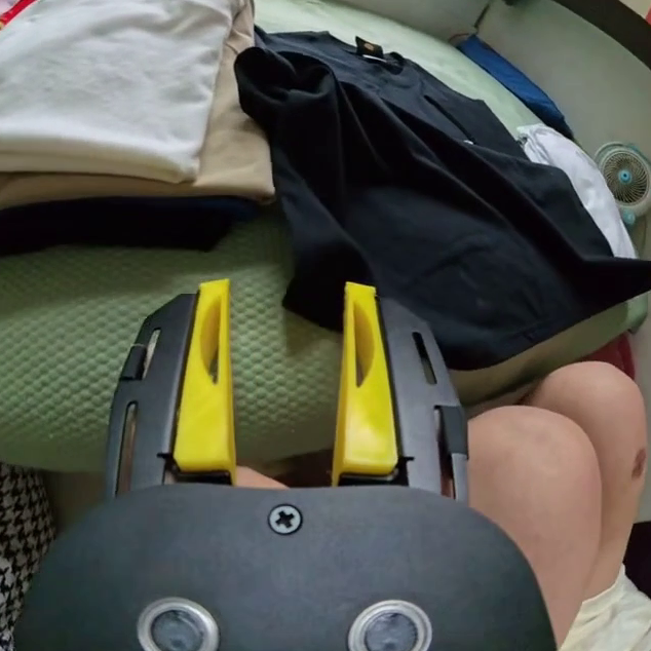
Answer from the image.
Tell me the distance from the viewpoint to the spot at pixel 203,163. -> 15.5 centimeters.
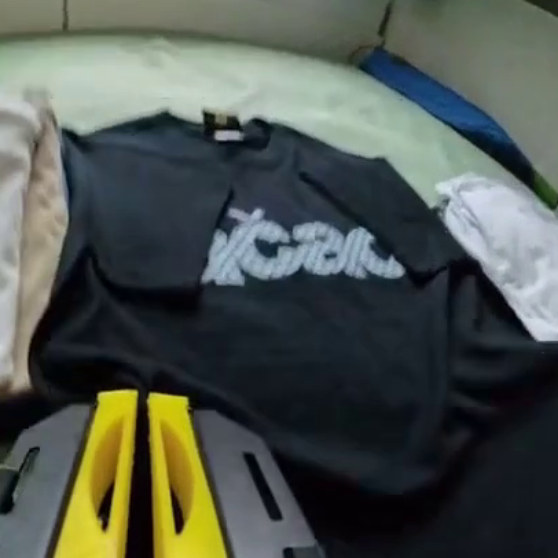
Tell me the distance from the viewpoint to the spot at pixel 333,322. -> 37.2 centimeters.
